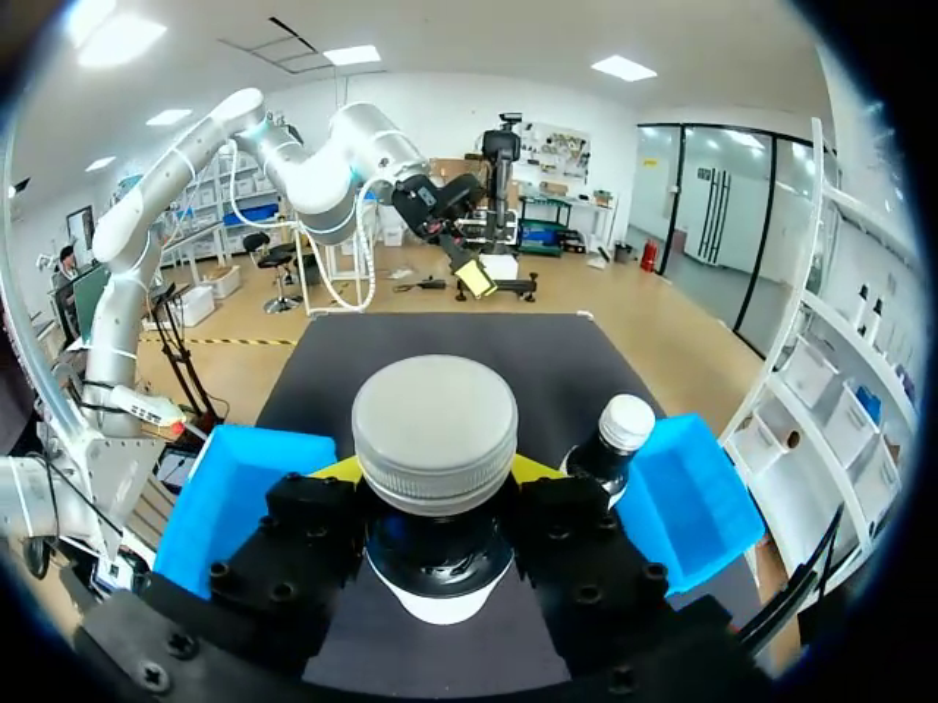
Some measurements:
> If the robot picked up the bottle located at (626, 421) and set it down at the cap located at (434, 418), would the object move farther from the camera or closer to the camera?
closer
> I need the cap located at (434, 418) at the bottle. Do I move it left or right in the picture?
right
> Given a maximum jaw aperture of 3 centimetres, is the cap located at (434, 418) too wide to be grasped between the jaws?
yes
